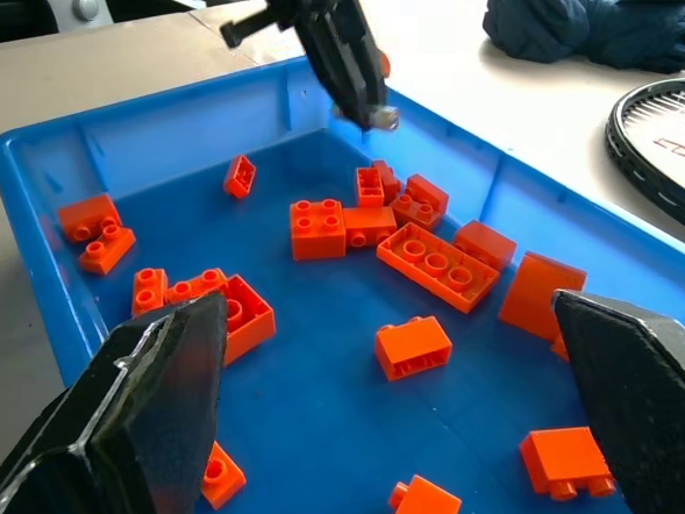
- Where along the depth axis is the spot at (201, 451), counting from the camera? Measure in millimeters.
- 79 mm from the camera.
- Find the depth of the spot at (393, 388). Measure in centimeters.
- Roughly 20.8 cm.
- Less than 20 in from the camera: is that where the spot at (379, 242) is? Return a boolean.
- True
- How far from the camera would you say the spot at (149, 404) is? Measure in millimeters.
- 62 mm, roughly.
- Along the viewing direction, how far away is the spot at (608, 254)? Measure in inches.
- That's 8.6 in.
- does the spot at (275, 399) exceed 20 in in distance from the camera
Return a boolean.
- False
